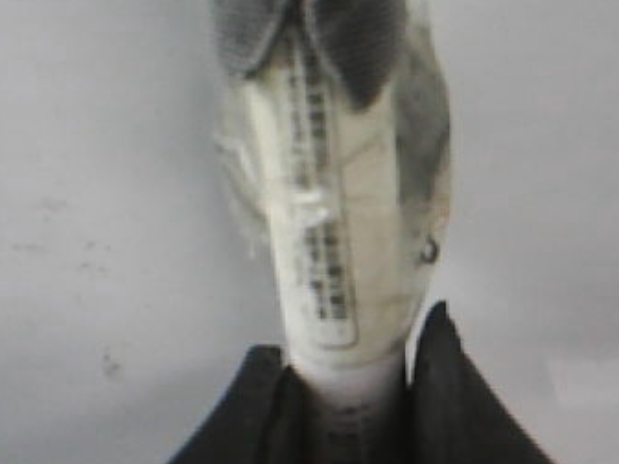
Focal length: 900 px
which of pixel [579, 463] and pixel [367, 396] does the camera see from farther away Pixel [579, 463].
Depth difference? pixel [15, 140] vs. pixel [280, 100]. 3 cm.
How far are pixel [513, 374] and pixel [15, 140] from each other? 8 cm.
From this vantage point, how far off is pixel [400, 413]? 12 cm.
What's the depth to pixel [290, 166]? 10 cm.
